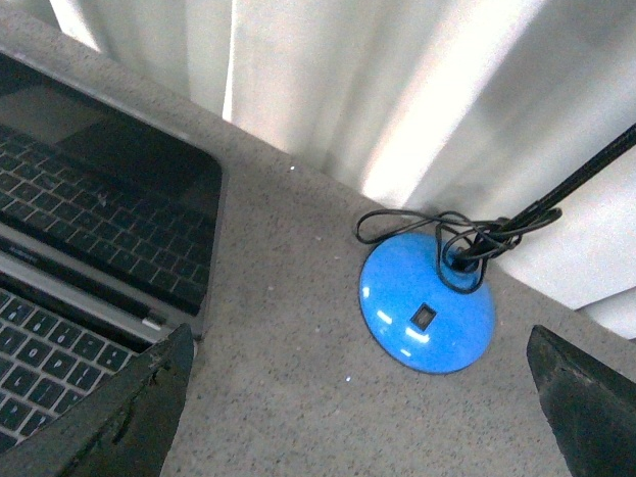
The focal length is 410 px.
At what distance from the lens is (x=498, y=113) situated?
1.018 feet

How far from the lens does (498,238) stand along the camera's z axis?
1.090ft

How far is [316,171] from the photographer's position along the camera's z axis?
0.435 meters

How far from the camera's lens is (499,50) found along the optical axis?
254mm

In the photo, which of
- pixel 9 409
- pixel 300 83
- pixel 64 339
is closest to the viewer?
pixel 9 409

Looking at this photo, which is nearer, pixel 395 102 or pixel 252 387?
pixel 252 387

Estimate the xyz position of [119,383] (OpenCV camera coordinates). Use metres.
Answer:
(-0.036, 0.026, 0.073)

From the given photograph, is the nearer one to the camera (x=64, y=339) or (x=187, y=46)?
(x=64, y=339)

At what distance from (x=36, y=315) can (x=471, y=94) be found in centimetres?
35.0

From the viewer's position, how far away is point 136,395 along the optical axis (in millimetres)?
71

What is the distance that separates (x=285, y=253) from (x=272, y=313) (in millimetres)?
59

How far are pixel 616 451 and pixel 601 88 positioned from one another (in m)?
0.283

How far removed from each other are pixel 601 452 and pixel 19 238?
1.231ft

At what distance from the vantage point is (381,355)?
1.170 ft

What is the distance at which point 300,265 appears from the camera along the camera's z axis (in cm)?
37.9

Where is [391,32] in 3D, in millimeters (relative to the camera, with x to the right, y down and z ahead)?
(61, -170, 335)

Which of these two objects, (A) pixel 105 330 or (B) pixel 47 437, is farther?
(A) pixel 105 330

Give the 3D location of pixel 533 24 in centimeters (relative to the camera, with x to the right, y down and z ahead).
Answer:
(12.6, -12.5, 23.6)

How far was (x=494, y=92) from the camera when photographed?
28.5cm

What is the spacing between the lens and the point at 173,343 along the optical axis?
85mm

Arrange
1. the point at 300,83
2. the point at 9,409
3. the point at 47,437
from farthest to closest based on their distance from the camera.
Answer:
the point at 300,83 → the point at 9,409 → the point at 47,437

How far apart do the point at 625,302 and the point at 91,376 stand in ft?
1.606

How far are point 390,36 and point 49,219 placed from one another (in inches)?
11.50
